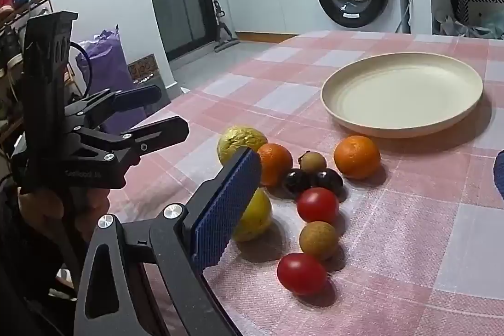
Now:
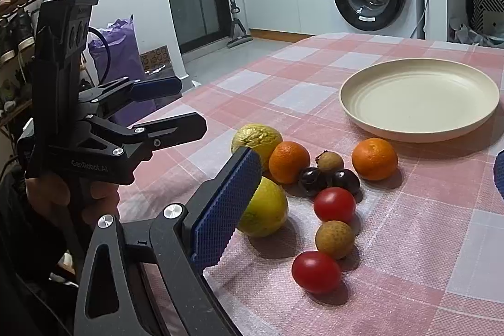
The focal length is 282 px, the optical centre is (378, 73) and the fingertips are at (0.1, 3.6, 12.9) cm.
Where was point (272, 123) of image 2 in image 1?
[256, 126]
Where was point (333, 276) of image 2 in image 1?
[318, 278]
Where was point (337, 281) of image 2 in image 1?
[323, 283]
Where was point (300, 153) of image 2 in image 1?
[282, 155]
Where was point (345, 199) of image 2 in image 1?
[328, 199]
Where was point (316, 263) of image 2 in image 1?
[301, 265]
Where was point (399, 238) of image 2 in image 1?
[384, 236]
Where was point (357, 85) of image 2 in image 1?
[339, 83]
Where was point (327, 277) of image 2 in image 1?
[313, 278]
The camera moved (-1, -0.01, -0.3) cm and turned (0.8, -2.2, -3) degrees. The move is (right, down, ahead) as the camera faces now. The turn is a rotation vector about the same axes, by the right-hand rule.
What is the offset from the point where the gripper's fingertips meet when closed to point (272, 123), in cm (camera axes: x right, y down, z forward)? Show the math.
Same point in image 1: (256, 126)
Lens distortion: too large to triangulate
Estimated depth: about 32.9 cm
Right of the camera: about -13.1 cm
Down from the camera: about 6.2 cm
From the fingertips = (right, down, depth) - fingertips = (-13.1, 6.2, 32.9) - (0.1, 3.6, 12.9) = (-13.2, 2.6, 20.0) cm
Between the fingers? no
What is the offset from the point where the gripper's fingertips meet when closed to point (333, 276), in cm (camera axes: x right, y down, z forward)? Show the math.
Same point in image 1: (318, 278)
Lens distortion: too large to triangulate
Estimated depth: about 13.1 cm
Right of the camera: about -2.6 cm
Down from the camera: about 11.8 cm
From the fingertips = (right, down, depth) - fingertips = (-2.6, 11.8, 13.1) - (0.1, 3.6, 12.9) = (-2.7, 8.2, 0.2) cm
Between the fingers? no
